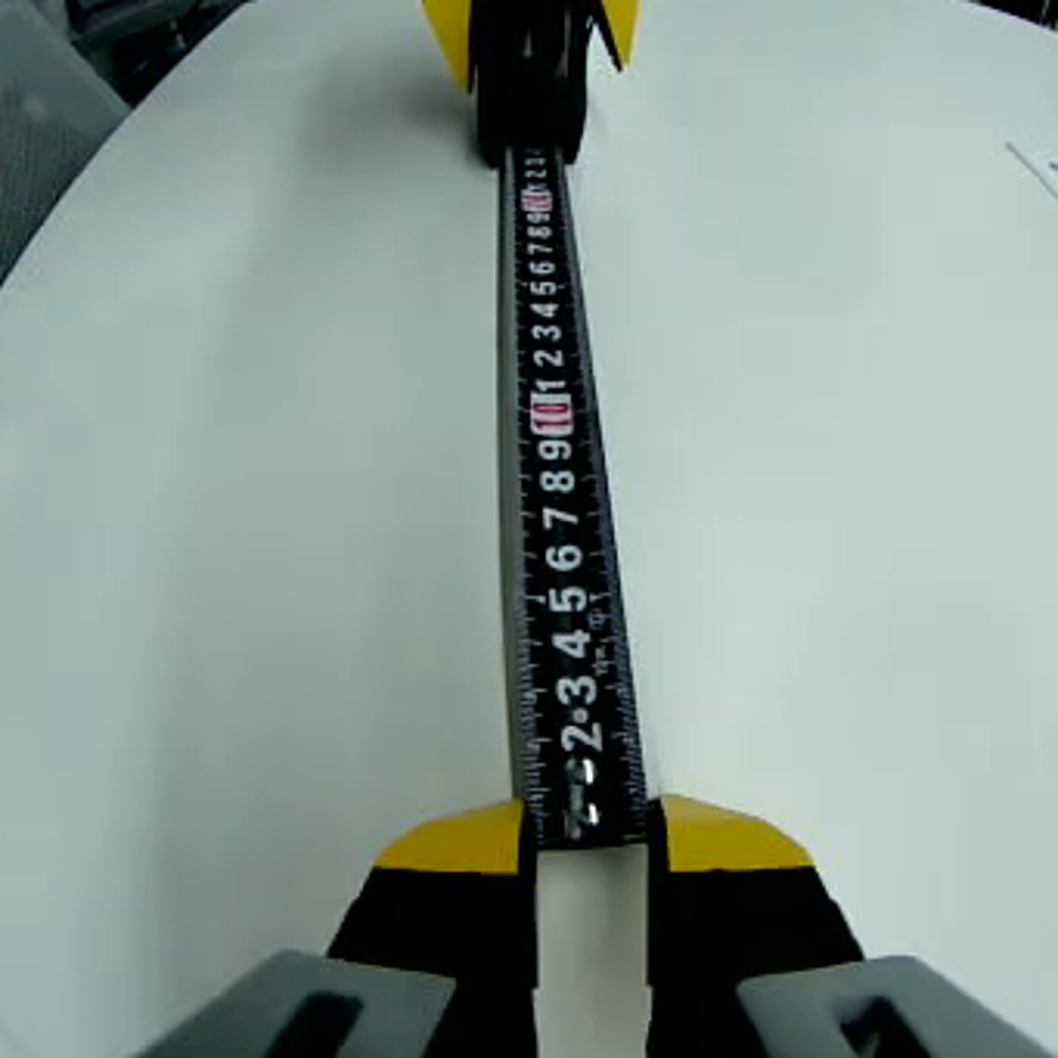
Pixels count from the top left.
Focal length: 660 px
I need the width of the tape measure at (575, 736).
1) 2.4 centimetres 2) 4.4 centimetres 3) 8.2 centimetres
1) 2.4 centimetres
